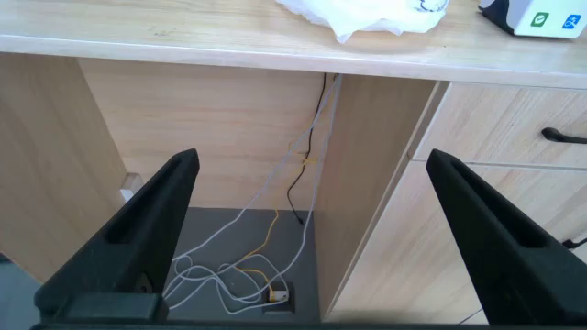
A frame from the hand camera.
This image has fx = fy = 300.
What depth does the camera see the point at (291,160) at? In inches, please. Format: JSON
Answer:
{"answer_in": 44.2}
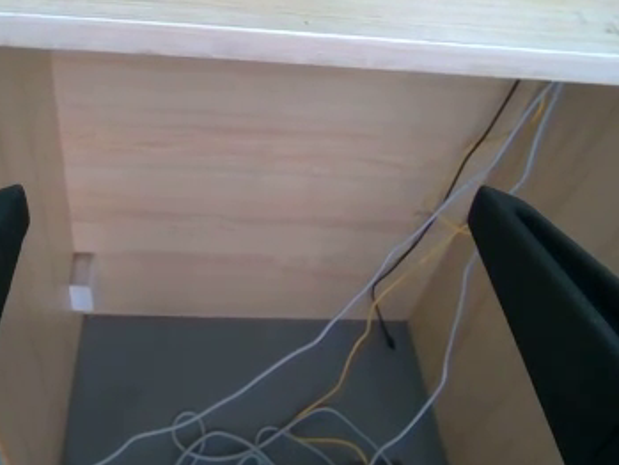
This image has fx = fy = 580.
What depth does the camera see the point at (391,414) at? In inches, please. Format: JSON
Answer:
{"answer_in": 49.2}
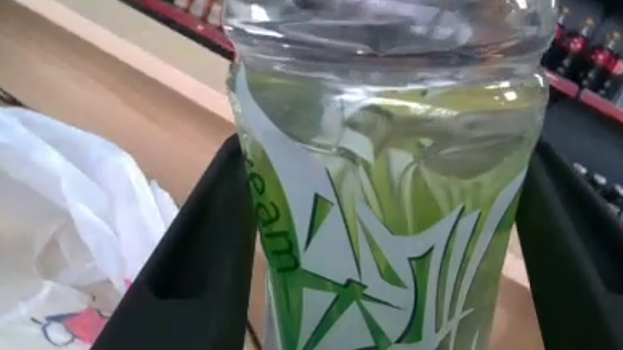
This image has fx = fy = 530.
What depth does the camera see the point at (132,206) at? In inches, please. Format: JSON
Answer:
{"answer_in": 17.5}
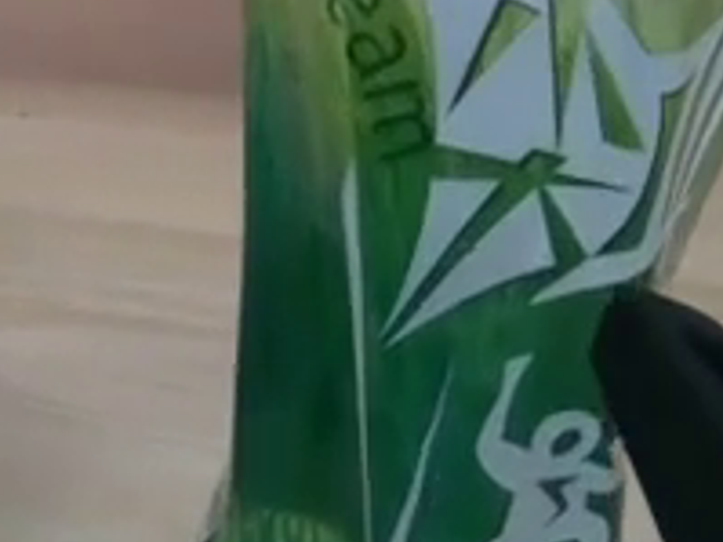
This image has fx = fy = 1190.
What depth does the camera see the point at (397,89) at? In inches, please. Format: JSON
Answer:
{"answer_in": 5.3}
